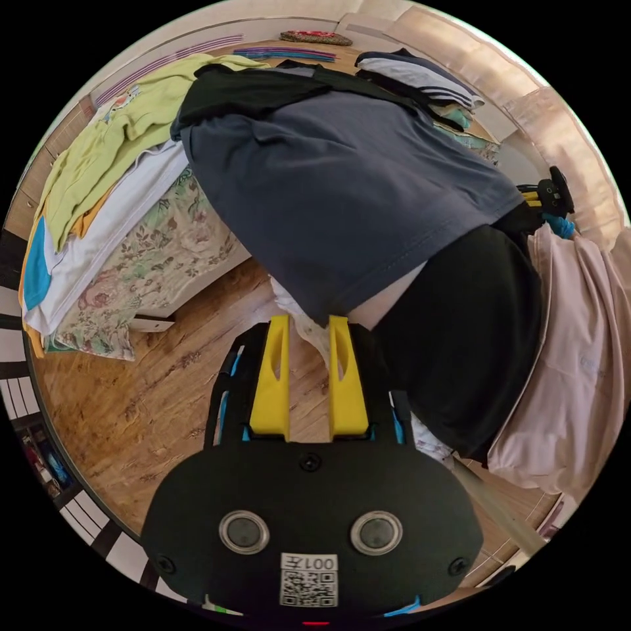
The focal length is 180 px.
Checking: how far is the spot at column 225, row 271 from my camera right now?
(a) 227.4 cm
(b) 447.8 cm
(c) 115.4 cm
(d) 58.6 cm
(d)
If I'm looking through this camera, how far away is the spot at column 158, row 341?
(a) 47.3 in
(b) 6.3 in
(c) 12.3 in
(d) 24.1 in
(d)
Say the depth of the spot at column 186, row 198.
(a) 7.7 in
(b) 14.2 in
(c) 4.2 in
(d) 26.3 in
(a)
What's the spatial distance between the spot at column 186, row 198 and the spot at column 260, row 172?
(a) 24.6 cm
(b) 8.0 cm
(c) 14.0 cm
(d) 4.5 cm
(c)
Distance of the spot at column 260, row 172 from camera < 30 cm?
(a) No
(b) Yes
(b)
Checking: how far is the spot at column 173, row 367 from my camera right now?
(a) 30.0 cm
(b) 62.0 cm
(b)
